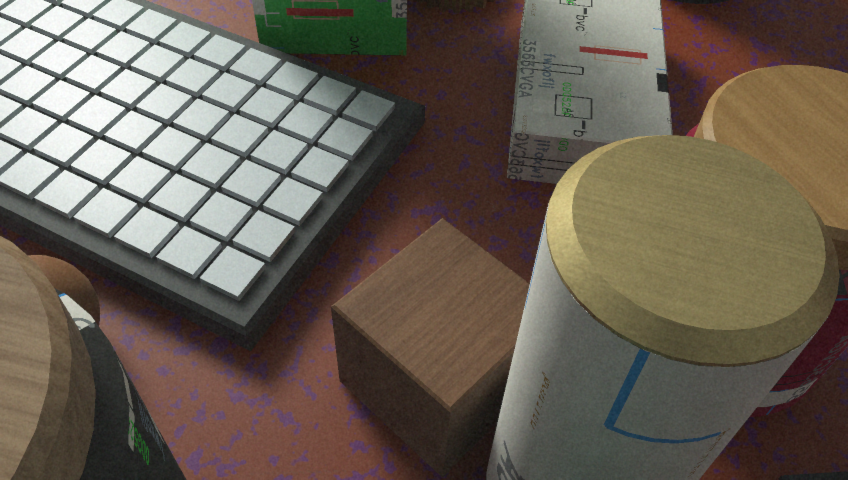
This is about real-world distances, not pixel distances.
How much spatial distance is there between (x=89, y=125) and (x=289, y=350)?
12.9 centimetres

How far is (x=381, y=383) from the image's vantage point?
24.0 centimetres

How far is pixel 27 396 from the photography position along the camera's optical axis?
4.05 inches

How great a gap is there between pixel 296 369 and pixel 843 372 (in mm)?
191

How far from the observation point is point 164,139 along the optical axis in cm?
31.5

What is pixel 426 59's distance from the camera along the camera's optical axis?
0.38 metres

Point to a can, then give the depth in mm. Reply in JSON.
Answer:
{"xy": [659, 311], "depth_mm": 131}

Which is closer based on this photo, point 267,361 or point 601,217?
point 601,217

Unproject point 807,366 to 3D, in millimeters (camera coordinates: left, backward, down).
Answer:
(-114, -235, 37)

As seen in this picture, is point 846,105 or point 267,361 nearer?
point 846,105

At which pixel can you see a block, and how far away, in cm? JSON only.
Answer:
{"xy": [432, 342], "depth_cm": 22.5}

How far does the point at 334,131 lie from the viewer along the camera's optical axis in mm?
320

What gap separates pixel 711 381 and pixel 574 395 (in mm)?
29

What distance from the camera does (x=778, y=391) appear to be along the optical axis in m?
0.25

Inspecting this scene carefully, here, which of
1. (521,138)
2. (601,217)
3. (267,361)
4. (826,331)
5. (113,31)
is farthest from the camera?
(113,31)

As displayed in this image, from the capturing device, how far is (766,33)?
395 mm

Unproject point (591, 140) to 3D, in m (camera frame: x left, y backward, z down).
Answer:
(-0.065, -0.307, -0.039)

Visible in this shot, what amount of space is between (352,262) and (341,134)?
55mm

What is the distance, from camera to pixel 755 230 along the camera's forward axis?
142 mm
